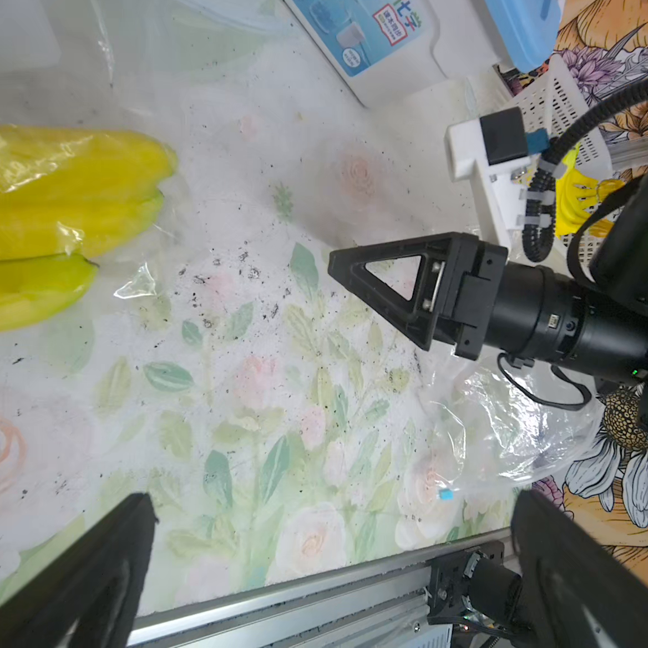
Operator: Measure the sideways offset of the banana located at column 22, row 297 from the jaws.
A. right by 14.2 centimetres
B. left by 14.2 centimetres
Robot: B
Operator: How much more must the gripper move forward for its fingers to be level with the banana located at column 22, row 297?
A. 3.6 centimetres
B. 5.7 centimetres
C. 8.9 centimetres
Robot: C
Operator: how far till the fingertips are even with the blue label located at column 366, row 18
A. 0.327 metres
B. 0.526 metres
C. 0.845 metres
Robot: A
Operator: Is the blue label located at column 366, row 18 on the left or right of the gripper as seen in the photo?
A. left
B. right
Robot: B
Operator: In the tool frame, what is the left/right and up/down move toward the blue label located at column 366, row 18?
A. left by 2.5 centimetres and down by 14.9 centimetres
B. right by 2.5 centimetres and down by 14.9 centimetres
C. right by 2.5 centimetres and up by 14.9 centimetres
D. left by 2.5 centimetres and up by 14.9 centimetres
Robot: C
